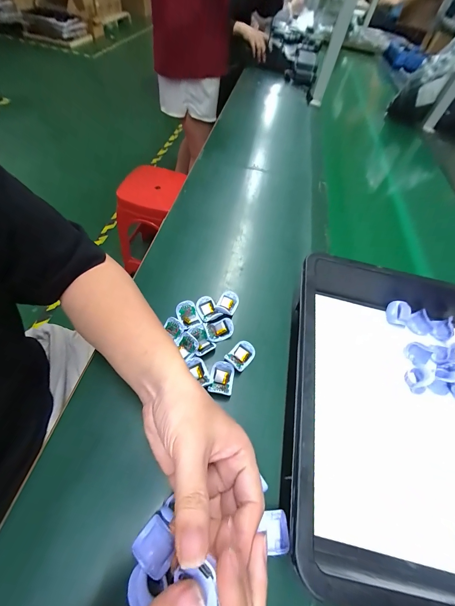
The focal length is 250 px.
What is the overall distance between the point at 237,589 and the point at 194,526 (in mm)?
36

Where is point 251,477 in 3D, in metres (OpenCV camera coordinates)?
(0.019, 0.142, 0.206)

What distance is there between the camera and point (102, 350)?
303 mm

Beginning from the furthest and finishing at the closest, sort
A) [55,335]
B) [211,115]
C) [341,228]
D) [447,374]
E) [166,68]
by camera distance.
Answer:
[341,228] → [211,115] → [166,68] → [55,335] → [447,374]

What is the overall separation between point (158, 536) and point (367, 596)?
0.172m

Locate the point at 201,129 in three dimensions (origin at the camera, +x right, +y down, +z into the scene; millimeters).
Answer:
(-105, -711, 1038)

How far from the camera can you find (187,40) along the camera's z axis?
2.671 ft

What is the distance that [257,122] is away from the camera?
927 millimetres

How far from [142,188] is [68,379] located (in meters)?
0.778

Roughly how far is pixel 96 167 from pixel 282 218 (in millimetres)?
1634

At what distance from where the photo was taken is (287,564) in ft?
0.831

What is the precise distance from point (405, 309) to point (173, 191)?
35.60 inches

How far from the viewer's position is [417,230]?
1185mm

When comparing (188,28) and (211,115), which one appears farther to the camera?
(211,115)

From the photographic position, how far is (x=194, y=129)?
104.4cm

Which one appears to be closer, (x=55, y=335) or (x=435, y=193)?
(x=55, y=335)

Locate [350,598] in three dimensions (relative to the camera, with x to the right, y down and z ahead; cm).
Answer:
(8.9, 21.3, 18.3)

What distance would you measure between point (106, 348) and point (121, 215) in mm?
879

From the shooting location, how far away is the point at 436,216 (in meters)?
1.096

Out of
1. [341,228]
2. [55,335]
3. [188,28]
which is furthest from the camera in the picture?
[341,228]

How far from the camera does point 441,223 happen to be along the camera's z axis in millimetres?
1087

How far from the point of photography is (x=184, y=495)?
0.553 ft

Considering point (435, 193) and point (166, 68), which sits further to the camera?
point (435, 193)
